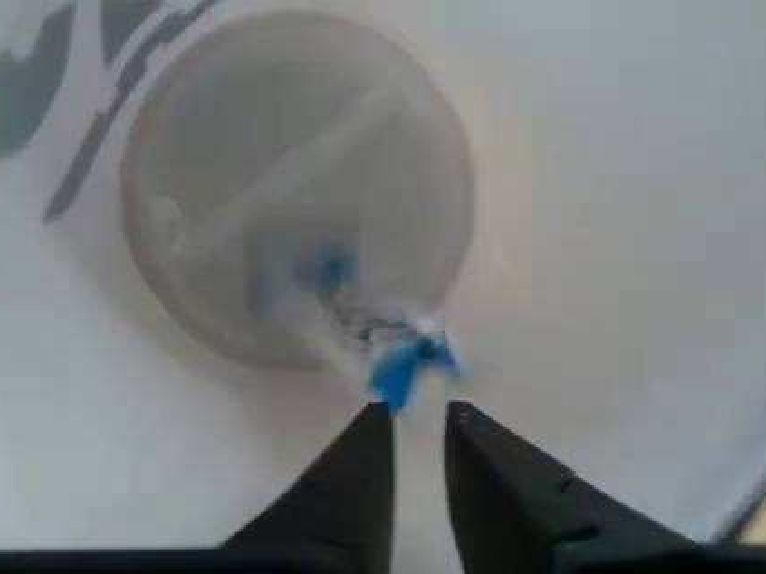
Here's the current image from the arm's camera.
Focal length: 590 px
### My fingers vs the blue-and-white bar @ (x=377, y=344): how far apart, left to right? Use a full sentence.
Measured sideways from the fingers, the position of the blue-and-white bar @ (x=377, y=344) is 0.8 centimeters to the left.

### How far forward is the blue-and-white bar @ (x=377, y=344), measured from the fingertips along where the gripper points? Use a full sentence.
The along-axis distance from the fingertips to the blue-and-white bar @ (x=377, y=344) works out to 8.6 centimeters.

